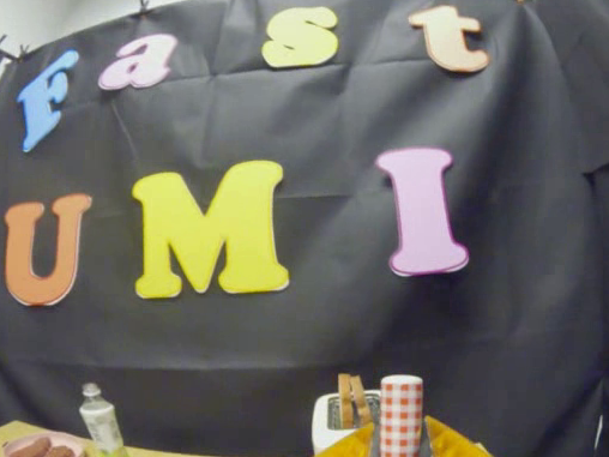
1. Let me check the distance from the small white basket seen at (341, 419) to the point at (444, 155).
61 centimeters
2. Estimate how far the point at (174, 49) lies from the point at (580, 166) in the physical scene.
109 centimeters
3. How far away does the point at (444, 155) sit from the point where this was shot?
76 centimeters
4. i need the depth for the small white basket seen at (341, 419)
45 centimeters
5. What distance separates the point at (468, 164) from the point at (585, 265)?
36 centimeters
